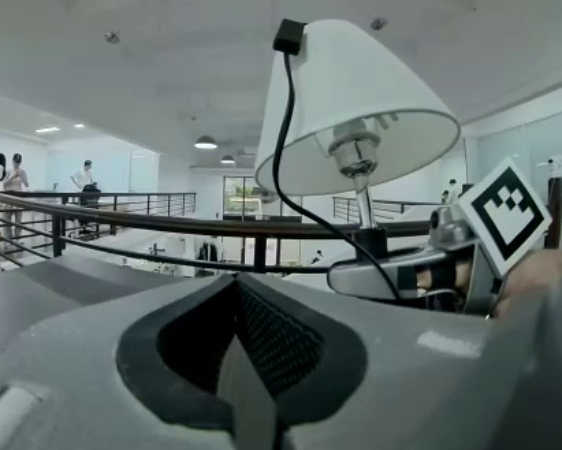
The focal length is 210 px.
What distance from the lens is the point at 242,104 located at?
14.210 feet

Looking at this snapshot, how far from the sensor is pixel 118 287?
0.704 metres

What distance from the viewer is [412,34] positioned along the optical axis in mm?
2136

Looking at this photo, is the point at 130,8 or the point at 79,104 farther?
the point at 79,104

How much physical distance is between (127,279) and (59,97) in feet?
9.736

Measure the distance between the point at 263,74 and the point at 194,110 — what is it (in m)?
2.164

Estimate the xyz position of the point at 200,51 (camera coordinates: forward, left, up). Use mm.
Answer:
(2425, 1246, 2822)

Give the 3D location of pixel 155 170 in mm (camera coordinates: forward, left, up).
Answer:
(4823, 3429, 1395)

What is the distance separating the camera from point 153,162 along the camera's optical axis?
189.00 inches

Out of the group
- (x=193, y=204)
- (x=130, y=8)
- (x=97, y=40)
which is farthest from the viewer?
(x=193, y=204)

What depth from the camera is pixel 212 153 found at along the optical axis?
259.13 inches

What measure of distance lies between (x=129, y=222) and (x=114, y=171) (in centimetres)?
526.0

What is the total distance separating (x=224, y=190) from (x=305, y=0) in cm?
621.4

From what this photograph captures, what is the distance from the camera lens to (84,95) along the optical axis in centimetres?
177.5

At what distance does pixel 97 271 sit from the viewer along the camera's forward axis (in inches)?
30.34

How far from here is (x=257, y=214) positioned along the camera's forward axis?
24.493ft

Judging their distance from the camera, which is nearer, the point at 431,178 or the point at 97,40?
the point at 97,40

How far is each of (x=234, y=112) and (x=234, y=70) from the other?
5.377ft

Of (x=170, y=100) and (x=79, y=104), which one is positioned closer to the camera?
(x=79, y=104)

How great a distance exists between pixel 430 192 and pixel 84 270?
484.6 centimetres

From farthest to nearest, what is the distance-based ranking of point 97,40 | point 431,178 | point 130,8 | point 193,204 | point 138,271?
point 193,204, point 431,178, point 97,40, point 130,8, point 138,271

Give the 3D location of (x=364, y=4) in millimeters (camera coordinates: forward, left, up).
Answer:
(1693, -1263, 2693)

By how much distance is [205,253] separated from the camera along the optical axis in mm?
8022
